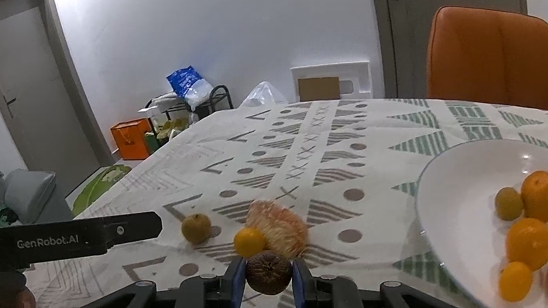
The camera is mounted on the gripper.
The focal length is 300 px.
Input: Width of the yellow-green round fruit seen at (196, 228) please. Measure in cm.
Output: 2.9 cm.
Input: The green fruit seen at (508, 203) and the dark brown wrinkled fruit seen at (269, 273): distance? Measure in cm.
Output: 19.8 cm.
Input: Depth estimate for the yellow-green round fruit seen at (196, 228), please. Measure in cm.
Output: 25.6 cm.
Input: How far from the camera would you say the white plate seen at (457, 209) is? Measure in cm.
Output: 20.5 cm.
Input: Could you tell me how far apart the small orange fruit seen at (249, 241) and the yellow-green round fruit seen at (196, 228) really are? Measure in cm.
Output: 5.6 cm.
